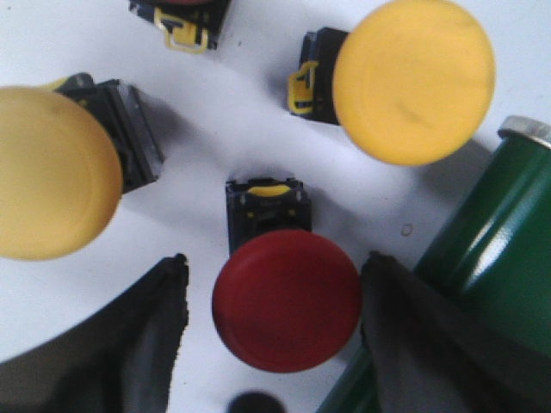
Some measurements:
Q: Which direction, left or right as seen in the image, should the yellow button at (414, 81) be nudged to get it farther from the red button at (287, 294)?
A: right
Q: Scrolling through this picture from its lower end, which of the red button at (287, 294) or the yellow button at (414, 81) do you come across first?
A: the red button
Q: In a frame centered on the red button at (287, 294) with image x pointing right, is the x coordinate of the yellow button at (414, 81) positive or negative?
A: positive
